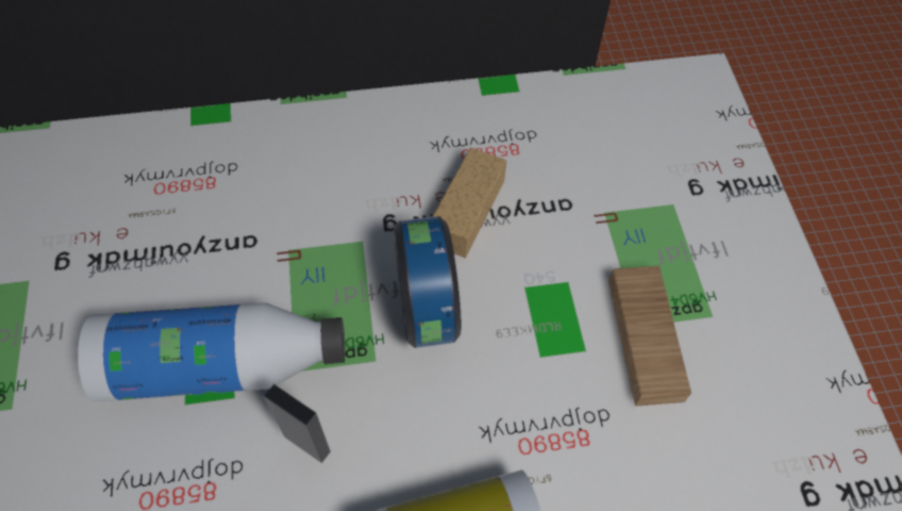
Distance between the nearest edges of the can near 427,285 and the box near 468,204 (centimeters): 0.9 cm
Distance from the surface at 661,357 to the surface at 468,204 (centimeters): 17.2 cm
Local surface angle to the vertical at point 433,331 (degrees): 12°
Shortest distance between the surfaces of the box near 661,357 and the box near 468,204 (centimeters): 10.2 cm
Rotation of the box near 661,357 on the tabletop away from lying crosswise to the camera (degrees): 85°
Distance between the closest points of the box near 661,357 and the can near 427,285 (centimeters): 11.4 cm
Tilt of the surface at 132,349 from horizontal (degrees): 18°
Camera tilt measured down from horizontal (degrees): 59°
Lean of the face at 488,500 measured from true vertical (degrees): 70°
